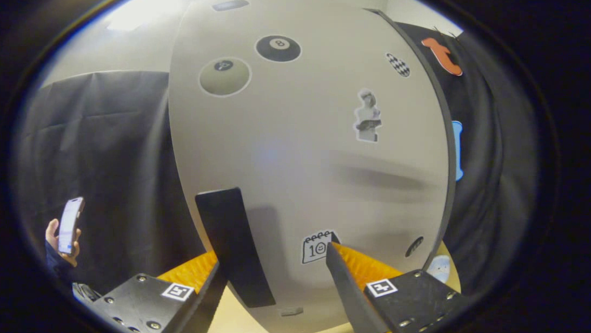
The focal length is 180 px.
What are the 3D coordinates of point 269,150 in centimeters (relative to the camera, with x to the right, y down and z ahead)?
(-1.8, -1.3, 12.6)

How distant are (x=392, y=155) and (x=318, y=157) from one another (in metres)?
0.078

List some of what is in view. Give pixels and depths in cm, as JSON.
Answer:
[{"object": "door", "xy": [310, 155], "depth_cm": 13.3}]

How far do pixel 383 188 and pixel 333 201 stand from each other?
55mm

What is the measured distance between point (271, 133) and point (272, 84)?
0.046m

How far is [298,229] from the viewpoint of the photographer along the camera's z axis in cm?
13.3

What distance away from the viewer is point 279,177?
0.420 feet

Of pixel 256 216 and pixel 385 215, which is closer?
pixel 256 216

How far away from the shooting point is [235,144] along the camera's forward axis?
0.119m

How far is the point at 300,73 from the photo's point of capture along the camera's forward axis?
129mm

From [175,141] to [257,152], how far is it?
2.49 inches

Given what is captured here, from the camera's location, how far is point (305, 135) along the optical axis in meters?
0.132

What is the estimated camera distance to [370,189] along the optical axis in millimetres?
148

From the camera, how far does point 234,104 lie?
118mm

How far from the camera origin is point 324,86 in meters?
0.134

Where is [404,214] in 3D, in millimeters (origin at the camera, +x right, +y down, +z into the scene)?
(121, 57, 162)
